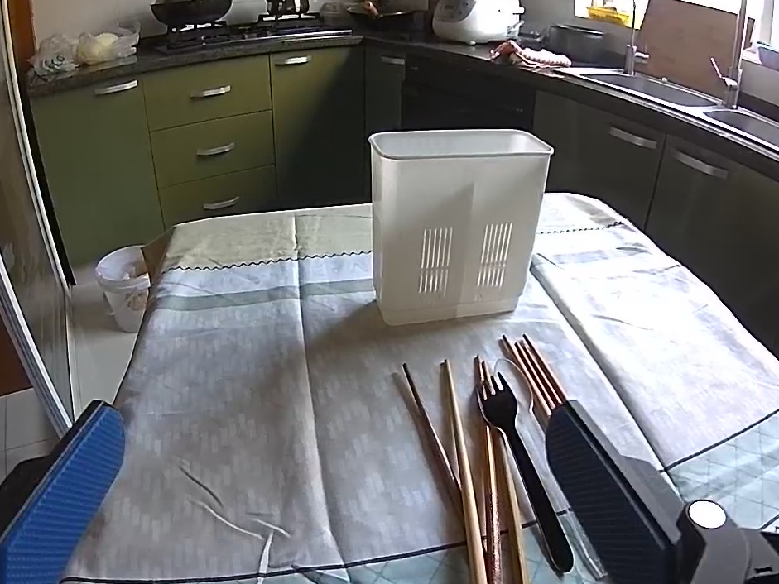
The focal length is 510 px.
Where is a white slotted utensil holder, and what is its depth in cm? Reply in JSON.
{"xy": [459, 236], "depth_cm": 40.2}
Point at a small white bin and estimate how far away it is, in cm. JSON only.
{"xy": [122, 285], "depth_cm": 148.6}
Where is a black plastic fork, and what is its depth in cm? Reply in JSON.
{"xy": [520, 468], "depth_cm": 30.1}
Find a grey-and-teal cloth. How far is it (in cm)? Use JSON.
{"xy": [254, 402], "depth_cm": 37.1}
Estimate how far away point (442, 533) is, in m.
0.27
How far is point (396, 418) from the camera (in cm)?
35.2
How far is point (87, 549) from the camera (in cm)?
25.3
